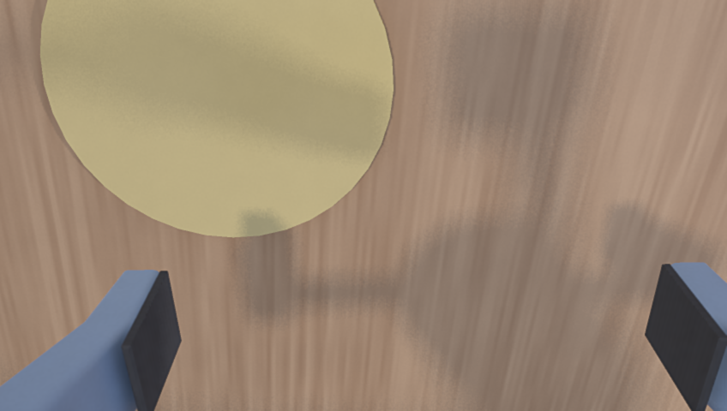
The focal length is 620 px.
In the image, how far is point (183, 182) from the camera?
0.660 ft

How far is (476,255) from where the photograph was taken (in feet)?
0.724

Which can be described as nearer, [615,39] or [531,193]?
[615,39]

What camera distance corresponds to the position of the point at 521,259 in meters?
0.222

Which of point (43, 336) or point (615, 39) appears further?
point (43, 336)

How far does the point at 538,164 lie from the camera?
205 mm

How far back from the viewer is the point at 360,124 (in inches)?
7.61

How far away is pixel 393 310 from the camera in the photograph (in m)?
0.231

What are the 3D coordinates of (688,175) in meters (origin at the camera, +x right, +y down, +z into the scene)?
(0.109, -0.010, 0.208)

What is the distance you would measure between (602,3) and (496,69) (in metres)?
0.035

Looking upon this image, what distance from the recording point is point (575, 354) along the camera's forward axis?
9.54 inches

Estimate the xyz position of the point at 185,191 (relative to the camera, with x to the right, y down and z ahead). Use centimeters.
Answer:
(-5.8, -0.5, 20.3)

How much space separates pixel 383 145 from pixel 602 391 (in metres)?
0.140

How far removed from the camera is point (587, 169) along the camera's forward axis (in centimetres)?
20.6

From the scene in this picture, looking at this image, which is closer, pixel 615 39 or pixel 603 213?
pixel 615 39

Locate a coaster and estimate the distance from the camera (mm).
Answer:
(220, 104), 189 mm

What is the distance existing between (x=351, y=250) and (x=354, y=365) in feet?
0.172

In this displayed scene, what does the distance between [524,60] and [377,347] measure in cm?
11.9
